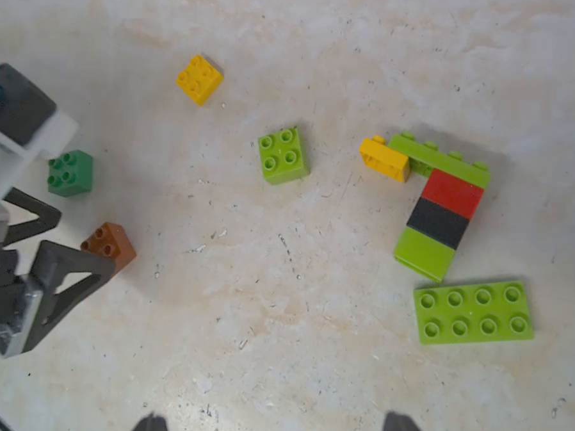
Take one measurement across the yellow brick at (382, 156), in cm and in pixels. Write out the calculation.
Physical size: about 3.6 cm
Edges: (362, 143), (409, 174)
Apparent size = sqrt((409 - 362)^2 + (174 - 143)^2) = 56 px
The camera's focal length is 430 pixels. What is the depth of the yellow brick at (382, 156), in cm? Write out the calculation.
Distance = focal length * physical size / apparent size = 430 * 3.6 / 56 = 27.6 cm
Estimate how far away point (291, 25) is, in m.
0.363
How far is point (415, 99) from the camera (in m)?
0.313
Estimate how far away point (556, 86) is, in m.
0.284
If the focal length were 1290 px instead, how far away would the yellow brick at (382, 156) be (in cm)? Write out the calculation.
Distance = focal length * physical size / apparent size = 1290 * 3.6 / 56 = 82.9 cm
